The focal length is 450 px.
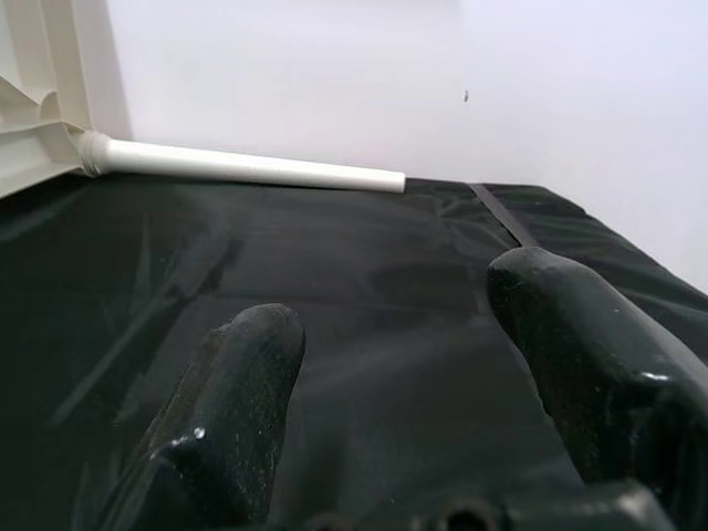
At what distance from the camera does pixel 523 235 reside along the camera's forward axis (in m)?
0.45

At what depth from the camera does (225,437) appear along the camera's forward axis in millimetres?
62

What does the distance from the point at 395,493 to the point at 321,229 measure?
288 mm

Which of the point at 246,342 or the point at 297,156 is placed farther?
the point at 297,156

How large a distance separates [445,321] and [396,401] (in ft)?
0.30

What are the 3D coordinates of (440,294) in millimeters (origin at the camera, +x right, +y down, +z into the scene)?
(64, 26, 332)

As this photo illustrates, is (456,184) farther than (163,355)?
Yes

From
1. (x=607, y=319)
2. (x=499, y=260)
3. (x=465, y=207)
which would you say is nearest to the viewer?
(x=607, y=319)

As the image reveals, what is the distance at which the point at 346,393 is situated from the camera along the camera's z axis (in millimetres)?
221

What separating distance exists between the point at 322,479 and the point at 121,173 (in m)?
0.49

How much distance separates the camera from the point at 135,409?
192 mm

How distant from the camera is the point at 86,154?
0.50 metres

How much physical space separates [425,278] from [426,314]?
0.05 meters

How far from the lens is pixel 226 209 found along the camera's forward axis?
0.45 m

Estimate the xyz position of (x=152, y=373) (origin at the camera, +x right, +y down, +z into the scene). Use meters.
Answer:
(-0.098, 0.055, 0.217)

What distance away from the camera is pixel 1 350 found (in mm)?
216

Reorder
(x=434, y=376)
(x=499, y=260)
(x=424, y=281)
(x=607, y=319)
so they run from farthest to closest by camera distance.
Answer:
(x=424, y=281) > (x=434, y=376) > (x=499, y=260) > (x=607, y=319)

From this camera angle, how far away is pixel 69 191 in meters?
0.48

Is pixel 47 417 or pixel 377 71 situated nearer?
pixel 47 417

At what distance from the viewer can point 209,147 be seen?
22.74 inches

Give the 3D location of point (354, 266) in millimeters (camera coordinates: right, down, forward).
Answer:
(0, 5, 359)

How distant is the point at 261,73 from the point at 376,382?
43.0 centimetres

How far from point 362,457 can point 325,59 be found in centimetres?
46.7
